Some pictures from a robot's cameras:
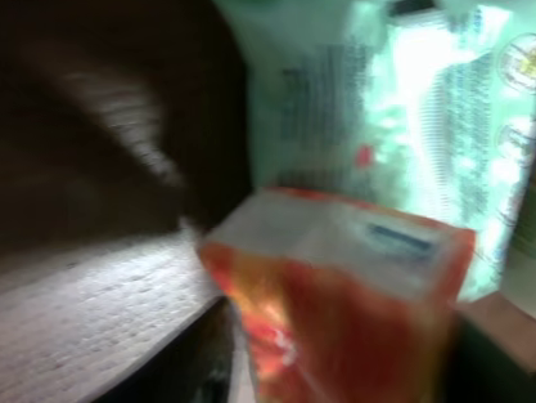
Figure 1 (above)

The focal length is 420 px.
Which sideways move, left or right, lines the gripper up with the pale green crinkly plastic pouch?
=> Right
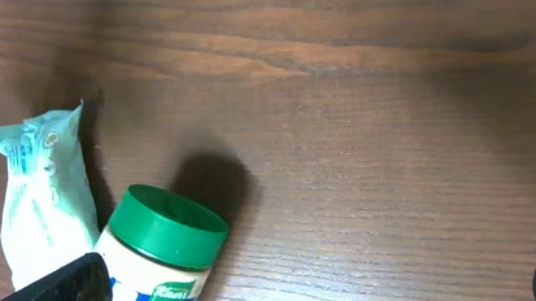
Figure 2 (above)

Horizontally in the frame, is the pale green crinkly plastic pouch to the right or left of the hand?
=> Left
